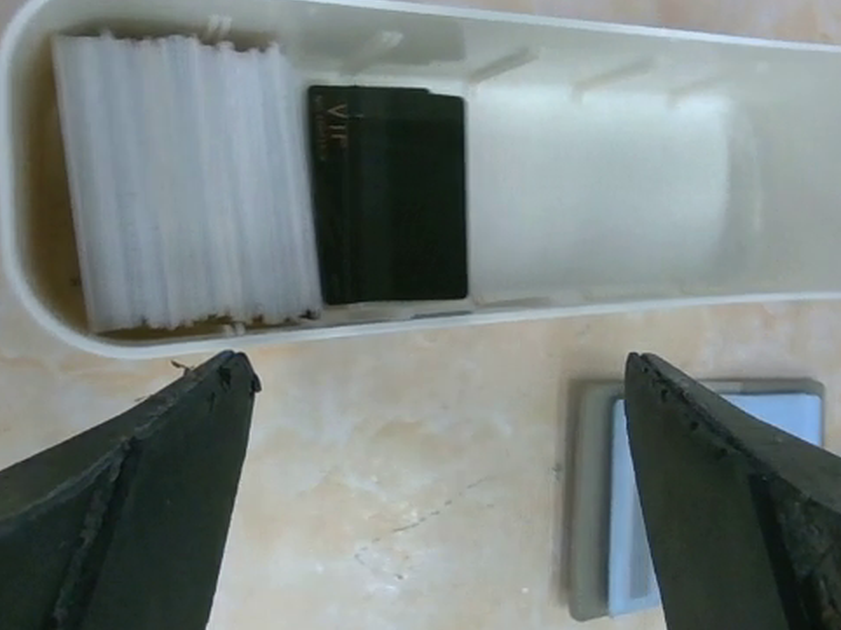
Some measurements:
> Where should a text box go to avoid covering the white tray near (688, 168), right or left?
Left.
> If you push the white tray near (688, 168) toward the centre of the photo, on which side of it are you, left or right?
Right.
